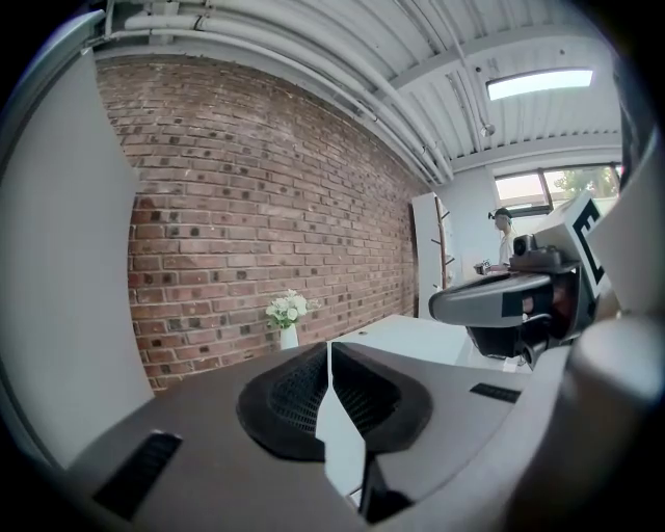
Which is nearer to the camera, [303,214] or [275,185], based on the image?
[275,185]

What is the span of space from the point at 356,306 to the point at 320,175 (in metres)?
0.850

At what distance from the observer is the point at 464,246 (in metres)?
2.072

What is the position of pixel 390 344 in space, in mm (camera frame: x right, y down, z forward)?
(310, 400, 756)

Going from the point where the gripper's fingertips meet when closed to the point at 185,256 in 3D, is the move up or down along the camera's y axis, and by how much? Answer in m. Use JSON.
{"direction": "up", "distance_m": 0.099}

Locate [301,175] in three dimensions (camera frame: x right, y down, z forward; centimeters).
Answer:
(-15.9, -50.7, 77.2)

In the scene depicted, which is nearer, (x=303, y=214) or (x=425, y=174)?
(x=303, y=214)

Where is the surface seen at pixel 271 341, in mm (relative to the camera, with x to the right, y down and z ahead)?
(-268, 328, 649)

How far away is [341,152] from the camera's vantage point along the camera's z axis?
97.5cm

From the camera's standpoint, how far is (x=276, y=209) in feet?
2.252

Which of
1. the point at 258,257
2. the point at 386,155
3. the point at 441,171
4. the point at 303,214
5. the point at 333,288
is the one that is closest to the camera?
the point at 258,257

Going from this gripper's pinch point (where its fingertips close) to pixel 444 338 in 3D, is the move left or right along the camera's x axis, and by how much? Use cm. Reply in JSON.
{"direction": "right", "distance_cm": 62.7}

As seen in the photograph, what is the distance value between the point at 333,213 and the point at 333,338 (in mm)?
734

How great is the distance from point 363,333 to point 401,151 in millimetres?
2014

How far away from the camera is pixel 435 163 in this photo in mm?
1756

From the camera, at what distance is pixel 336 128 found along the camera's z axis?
956mm

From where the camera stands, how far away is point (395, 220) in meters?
1.394

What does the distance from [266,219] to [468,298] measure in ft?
2.371

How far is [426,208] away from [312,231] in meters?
1.353

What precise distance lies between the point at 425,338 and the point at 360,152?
1.428m

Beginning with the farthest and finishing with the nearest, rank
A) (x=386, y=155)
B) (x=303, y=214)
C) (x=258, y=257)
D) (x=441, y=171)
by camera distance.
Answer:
(x=441, y=171), (x=386, y=155), (x=303, y=214), (x=258, y=257)

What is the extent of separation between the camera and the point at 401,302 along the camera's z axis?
4.702 feet

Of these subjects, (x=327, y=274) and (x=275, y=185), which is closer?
(x=275, y=185)

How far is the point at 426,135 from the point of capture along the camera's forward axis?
4.004 ft

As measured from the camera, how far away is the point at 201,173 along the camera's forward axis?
0.471 metres

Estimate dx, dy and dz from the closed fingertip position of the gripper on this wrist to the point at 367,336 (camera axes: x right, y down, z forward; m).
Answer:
(0.204, 0.345, 0.765)

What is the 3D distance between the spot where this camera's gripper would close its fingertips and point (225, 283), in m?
0.603
